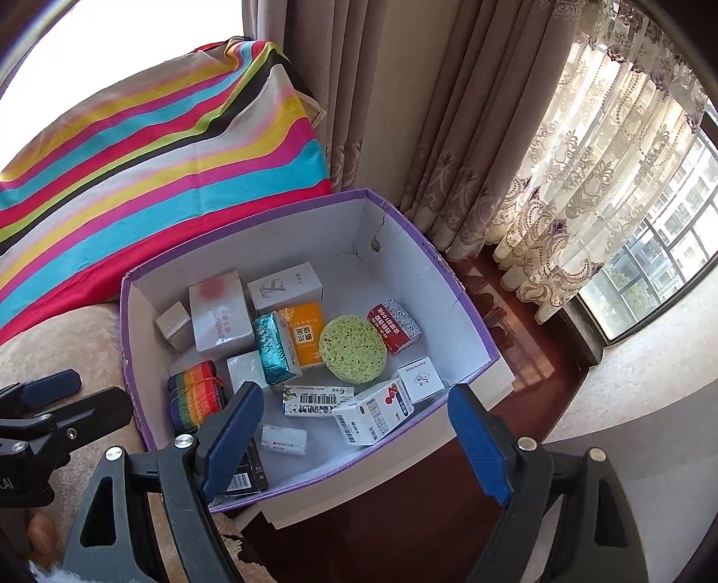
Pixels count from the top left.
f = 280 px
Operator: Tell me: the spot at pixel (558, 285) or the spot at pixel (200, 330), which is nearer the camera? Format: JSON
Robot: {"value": "spot at pixel (200, 330)"}
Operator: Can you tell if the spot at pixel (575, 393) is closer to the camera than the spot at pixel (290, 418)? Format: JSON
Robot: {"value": false}
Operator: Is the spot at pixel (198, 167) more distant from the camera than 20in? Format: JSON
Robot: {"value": false}
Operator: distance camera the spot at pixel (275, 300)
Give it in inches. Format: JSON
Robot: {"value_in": 12}
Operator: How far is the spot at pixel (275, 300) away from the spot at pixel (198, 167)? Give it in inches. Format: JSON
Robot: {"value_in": 9}
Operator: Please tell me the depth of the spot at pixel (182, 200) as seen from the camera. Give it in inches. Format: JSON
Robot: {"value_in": 11}
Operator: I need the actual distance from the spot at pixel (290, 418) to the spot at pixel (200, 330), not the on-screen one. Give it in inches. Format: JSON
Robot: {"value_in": 5}
